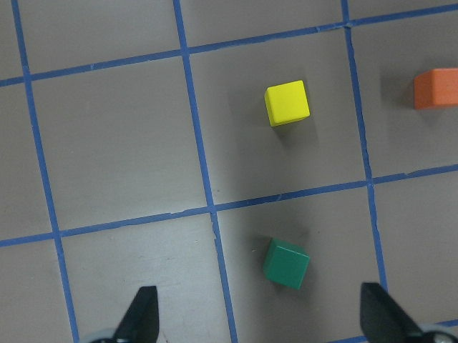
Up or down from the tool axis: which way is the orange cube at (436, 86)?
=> Go up.
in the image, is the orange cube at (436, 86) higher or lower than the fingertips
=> In the image, the orange cube at (436, 86) appears higher than the fingertips.
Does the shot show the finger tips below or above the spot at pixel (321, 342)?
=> The finger tips appear above the spot at pixel (321, 342) in the shot.
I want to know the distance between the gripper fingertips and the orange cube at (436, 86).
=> The orange cube at (436, 86) is 42.9 centimeters away.
